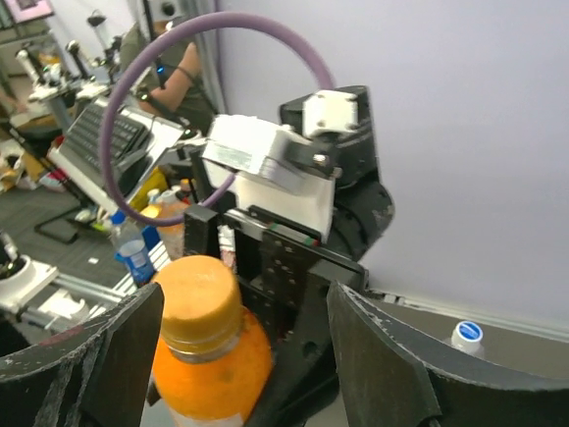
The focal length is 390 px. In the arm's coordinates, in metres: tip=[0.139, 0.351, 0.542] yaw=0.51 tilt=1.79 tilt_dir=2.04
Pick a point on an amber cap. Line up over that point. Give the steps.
Amber cap: at (201, 321)
Going straight down, the gripper lands at: (271, 399)
Offset right in the picture: about -0.020 m
Offset up in the picture: about -0.001 m
Picture right, in the arm's axes = (cos(yaw), sin(yaw)) = (cos(0.51), sin(0.51)) = (0.873, 0.488)
Picture up, in the arm's axes = (-sin(yaw), cos(yaw)) = (-0.488, 0.873)
Move = offset right * picture right + offset up * picture up = -0.020 * (0.873, 0.488) + (-0.001) * (-0.488, 0.873) = (-0.017, -0.011) m
Target = tip + move = (0.139, 0.351) + (-0.017, -0.011) = (0.122, 0.340) m
Length of the move = sqrt((-0.017)^2 + (-0.011)^2) = 0.02025 m
Lined up to begin with (within 0.02 m)? 0.02025 >= 0.02, so no
